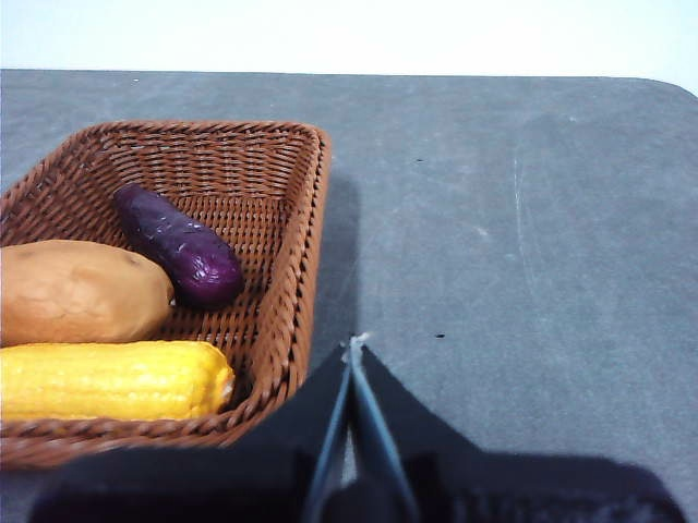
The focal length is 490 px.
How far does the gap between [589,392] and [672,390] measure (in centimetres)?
4.6

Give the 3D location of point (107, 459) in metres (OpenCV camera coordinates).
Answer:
(-0.028, 0.022, 0.055)

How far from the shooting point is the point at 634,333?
29.7cm

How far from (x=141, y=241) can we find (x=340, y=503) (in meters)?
0.253

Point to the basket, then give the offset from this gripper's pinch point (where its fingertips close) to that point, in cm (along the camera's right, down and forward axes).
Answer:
(293, 263), offset (-3.2, -2.4, 11.3)

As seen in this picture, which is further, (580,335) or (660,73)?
(660,73)

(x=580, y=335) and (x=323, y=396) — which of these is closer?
(x=323, y=396)

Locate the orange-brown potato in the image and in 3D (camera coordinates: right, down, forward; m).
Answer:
[75,293], at (-0.128, 0.015, 0.225)

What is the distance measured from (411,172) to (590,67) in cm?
40.2

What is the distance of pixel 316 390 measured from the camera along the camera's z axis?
9.9 centimetres

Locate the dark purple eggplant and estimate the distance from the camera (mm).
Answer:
(179, 244), 276 mm

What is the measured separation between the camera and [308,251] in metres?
0.257

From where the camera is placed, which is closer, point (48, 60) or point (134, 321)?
point (134, 321)

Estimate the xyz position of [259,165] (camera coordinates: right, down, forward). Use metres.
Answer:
(-0.079, -0.076, 0.395)

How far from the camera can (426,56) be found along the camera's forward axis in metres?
0.688

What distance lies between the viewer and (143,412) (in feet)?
0.643

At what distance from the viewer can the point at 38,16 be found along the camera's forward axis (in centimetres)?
66.6

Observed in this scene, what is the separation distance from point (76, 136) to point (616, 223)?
421mm

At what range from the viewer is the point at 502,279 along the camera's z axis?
339 millimetres

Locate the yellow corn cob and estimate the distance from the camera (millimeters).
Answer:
[108, 380], 201 millimeters

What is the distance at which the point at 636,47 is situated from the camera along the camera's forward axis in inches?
26.45
